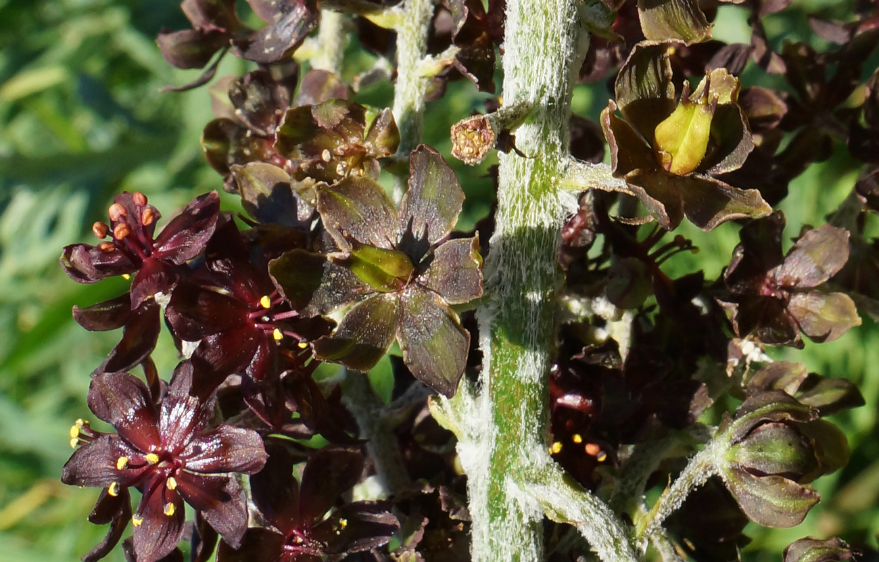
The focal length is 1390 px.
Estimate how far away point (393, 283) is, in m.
0.093
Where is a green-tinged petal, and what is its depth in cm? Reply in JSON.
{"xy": [431, 339], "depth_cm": 9.1}
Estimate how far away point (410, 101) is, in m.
0.108
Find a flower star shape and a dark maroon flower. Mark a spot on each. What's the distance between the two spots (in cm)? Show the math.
Flower star shape: pixel (390, 274), depth: about 9.2 cm
Dark maroon flower: pixel (143, 245), depth: about 9.8 cm
Gap in the image plane: about 1.8 cm
Depth gap = 9.8 - 9.2 = 0.6 cm
Distance = sqrt(gap in the image plane^2 + depth gap^2) = sqrt(1.8^2 + 0.6^2) = 1.9 cm
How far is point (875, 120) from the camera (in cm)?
11.5
